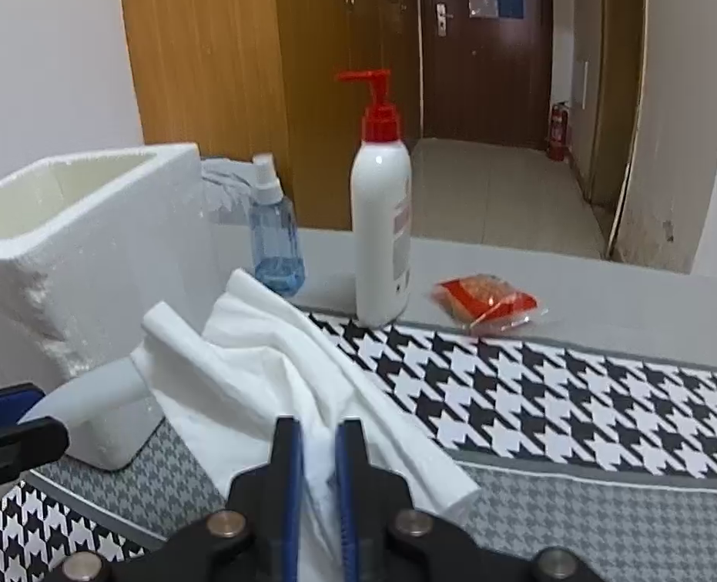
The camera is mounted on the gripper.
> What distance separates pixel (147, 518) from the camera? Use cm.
22.3 cm
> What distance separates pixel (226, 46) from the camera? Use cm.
124.1 cm
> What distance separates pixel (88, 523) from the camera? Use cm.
21.5 cm
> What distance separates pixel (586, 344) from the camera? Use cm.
34.4 cm
